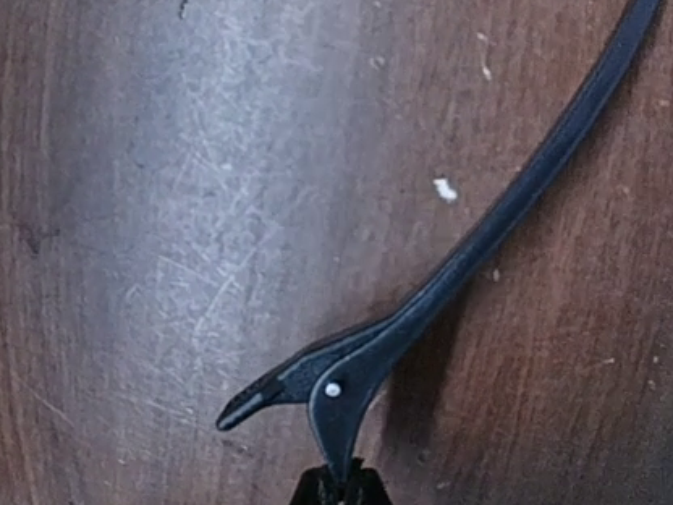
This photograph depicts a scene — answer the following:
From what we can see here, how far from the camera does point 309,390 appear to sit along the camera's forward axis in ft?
0.31

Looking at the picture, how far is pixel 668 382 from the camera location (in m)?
0.10

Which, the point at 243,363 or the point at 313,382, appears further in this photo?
the point at 243,363

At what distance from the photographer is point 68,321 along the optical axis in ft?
0.42

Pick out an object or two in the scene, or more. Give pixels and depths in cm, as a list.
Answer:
- thin black stick-like clip [502, 219]: 10.2 cm

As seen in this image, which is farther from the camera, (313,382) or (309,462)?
(309,462)

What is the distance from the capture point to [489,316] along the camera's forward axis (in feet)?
0.35

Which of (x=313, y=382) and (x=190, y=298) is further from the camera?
(x=190, y=298)

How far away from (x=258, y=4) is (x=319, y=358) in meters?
0.07

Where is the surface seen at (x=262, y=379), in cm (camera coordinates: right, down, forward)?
(-1.6, 2.8, 11.6)

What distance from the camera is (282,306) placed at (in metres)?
0.12

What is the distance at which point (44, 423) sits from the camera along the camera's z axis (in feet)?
0.45

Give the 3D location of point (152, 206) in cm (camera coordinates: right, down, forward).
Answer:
(-4.1, -1.0, 11.7)

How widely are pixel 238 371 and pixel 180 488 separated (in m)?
0.04

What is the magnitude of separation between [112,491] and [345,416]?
8.5 centimetres

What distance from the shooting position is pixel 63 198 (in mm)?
122

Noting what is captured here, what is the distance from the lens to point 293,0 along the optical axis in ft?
0.34

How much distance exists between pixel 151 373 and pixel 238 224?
44 mm
